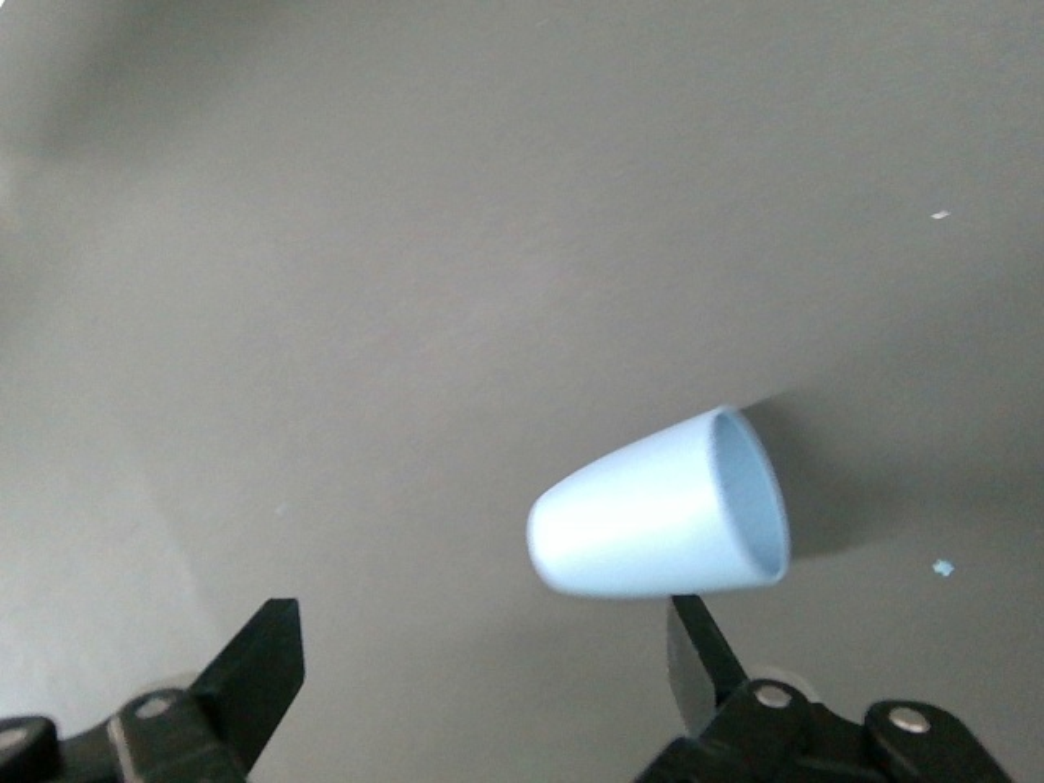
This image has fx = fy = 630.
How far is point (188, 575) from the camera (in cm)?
53.1
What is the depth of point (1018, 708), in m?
0.277
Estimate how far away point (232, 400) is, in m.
0.471
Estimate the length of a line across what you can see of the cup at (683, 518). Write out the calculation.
True size ~ 12.0 cm
Endpoints: (539, 573), (778, 483)
Size in pixels = sqrt((778 - 539)**2 + (573 - 483)**2) = 255 px
